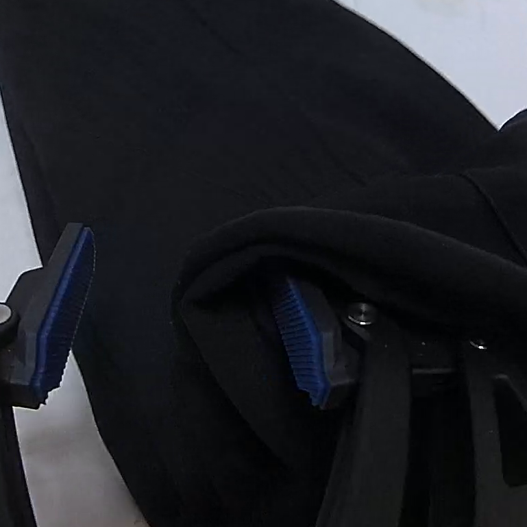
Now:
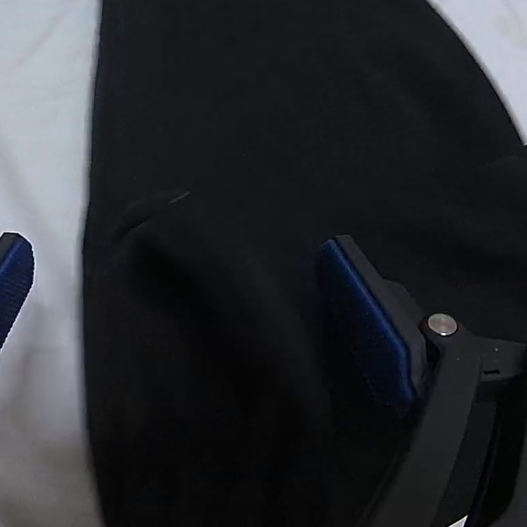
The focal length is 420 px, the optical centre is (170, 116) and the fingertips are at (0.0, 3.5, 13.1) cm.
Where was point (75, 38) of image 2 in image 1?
out of view
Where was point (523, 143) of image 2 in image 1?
[495, 127]
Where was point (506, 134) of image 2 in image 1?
[472, 122]
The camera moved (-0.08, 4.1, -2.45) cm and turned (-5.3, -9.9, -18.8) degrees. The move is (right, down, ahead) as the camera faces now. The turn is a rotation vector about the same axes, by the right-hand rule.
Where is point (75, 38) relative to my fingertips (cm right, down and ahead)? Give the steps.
Match in image 1: out of view, so can't triangulate
Estimated depth: about 27.5 cm
Right of the camera: about -6.5 cm
Down from the camera: about -5.3 cm
Offset = (right, down, depth) - fingertips = (-6.5, -5.3, 27.5) - (0.0, 3.5, 13.1) = (-6.5, -8.8, 14.4) cm
Would the fingertips close on that exact spot? no
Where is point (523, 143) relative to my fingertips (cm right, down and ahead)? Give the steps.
Match in image 1: (495, 127)
Lens distortion: too large to triangulate
Estimated depth: about 18.4 cm
Right of the camera: about 21.0 cm
Down from the camera: about 1.6 cm
Offset = (right, down, depth) - fingertips = (21.0, 1.6, 18.4) - (0.0, 3.5, 13.1) = (21.0, -1.9, 5.3) cm
Would the fingertips close on that exact spot? no
